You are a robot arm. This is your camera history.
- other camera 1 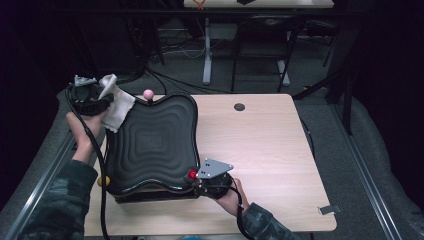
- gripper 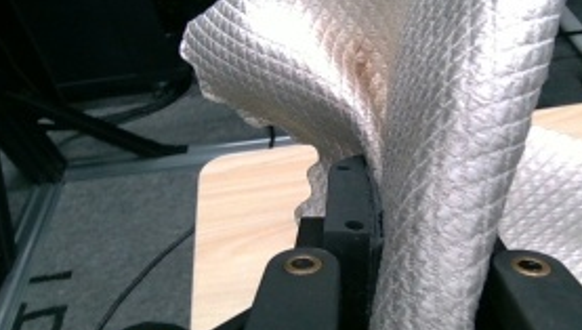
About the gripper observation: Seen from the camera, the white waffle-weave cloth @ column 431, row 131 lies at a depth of 7.5 cm.
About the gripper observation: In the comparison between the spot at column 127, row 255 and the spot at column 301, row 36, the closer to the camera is the spot at column 301, row 36.
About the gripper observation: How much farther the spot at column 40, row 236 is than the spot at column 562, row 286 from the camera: 119.9 cm.
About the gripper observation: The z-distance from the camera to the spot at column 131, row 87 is 155.5 cm.
